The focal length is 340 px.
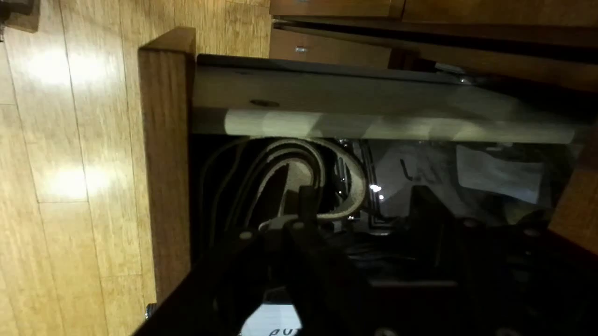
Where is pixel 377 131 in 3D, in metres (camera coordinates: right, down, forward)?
(0.039, -0.020, 0.176)

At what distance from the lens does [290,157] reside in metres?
0.21

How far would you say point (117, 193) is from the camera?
114.3 centimetres

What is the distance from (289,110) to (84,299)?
4.781 ft

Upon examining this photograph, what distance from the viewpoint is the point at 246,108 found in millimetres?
158

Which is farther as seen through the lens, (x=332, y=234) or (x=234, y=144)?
(x=332, y=234)

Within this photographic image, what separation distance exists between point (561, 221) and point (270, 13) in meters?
0.97

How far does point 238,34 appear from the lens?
3.378 feet

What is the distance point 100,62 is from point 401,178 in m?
1.02

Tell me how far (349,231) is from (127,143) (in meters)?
1.05

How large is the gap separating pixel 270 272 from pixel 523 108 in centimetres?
22.3

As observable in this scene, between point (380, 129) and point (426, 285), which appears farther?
point (380, 129)

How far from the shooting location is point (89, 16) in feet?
3.02

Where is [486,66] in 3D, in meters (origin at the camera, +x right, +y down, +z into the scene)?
(0.147, -0.083, 0.272)

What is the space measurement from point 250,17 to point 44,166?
0.77 m

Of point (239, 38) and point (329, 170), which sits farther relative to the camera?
point (239, 38)

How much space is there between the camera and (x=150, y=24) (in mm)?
967

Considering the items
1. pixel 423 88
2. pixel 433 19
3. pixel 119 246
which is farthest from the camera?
pixel 119 246

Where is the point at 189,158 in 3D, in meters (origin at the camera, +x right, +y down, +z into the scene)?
(-0.044, -0.005, 0.136)

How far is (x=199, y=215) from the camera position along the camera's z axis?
0.17 m

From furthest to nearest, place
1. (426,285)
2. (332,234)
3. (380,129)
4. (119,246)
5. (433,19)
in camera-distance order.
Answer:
(119,246)
(433,19)
(332,234)
(380,129)
(426,285)

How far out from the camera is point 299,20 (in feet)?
2.41

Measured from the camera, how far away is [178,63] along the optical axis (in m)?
0.12
